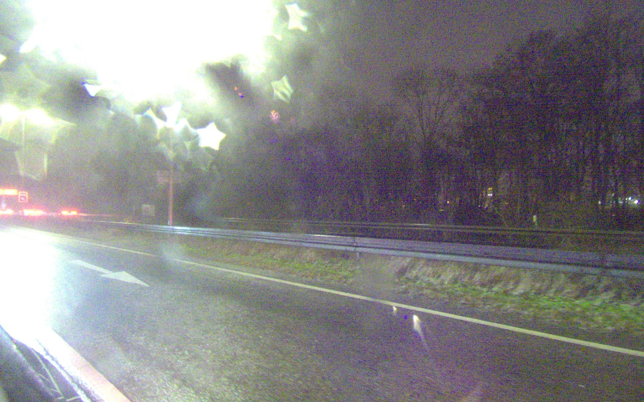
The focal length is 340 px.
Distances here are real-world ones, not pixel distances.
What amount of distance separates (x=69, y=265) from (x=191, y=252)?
2.97 metres

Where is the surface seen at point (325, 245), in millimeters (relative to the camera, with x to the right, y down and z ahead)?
(81, 982, 7687)

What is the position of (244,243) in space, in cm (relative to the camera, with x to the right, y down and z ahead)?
(-232, 123, 1025)

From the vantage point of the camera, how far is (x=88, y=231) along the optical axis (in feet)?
62.1

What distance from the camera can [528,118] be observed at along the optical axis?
23239mm

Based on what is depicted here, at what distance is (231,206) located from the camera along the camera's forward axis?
35238 mm

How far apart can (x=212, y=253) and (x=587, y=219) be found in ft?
53.6

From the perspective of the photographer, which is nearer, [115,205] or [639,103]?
[639,103]

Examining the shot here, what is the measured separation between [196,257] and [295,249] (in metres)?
2.88

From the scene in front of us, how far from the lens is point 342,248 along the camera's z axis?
290 inches

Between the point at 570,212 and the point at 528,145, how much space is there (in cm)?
821

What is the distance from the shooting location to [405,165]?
25524 millimetres

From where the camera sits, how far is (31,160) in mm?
32417

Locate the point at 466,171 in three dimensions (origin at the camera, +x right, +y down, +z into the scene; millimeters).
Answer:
(16633, -3260, 39559)

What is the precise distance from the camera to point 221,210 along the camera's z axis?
1390 inches

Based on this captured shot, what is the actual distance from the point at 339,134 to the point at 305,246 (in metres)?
15.8

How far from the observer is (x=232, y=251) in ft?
31.6

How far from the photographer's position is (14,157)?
31679 mm

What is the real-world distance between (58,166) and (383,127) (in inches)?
1257

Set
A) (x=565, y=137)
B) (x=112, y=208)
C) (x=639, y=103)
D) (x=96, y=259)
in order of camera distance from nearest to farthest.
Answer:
(x=96, y=259) < (x=565, y=137) < (x=639, y=103) < (x=112, y=208)

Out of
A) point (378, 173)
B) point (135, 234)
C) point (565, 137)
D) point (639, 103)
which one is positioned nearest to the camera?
point (135, 234)

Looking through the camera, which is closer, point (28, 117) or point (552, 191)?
point (552, 191)

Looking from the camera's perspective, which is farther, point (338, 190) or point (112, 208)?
point (112, 208)
